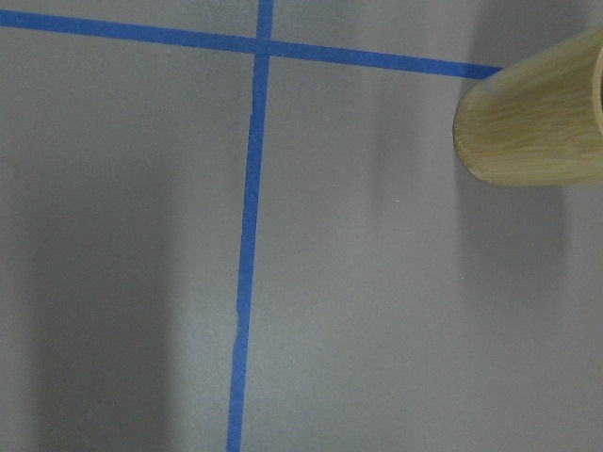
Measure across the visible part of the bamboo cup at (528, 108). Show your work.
Physical size ≈ 7.6 cm
Opposite edges: (528, 59), (528, 185)
Size in the image = 185 − 59 = 126 px
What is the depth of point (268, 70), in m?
0.298
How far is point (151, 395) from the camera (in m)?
0.306
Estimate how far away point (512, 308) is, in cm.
33.2
